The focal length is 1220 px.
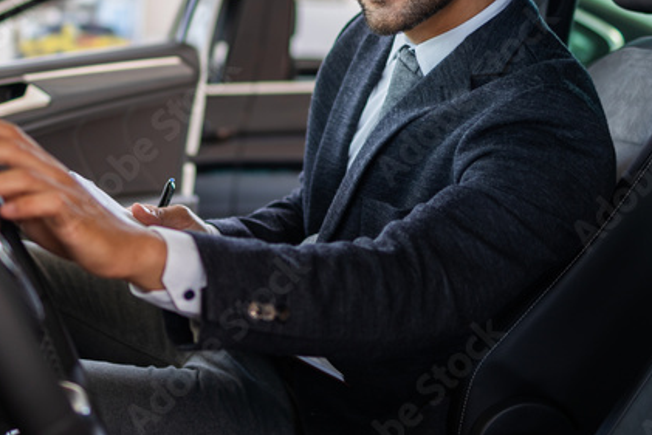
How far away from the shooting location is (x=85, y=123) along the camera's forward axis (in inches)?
113

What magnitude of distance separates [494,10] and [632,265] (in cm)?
41

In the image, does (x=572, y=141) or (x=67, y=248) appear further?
(x=572, y=141)

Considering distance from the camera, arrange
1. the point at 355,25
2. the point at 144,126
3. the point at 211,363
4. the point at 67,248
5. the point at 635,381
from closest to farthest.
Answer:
1. the point at 67,248
2. the point at 635,381
3. the point at 211,363
4. the point at 355,25
5. the point at 144,126

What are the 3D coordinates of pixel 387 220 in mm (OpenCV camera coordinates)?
(86, 4, 1706)

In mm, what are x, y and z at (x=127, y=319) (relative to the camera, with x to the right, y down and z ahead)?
(-304, 156, 1869)

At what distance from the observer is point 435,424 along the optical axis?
1.64 meters

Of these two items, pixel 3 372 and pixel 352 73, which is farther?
pixel 352 73

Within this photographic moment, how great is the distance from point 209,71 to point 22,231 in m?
3.01

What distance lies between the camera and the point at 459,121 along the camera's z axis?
1657 mm

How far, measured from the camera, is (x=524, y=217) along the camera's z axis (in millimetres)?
1460

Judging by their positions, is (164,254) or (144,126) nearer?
(164,254)

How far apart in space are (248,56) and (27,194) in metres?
3.48

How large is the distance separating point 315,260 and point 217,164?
9.04 ft

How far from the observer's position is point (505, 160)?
1510 mm

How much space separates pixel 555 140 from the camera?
5.07 ft

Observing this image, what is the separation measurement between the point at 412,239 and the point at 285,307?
22 centimetres

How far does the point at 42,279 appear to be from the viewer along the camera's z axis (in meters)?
1.14

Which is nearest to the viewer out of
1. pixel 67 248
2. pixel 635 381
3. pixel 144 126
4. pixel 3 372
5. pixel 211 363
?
pixel 3 372

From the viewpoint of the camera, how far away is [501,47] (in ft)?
5.56

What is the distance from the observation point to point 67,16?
526cm

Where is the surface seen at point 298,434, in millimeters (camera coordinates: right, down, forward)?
(-38, 294, 1676)

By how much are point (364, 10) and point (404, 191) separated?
288 mm
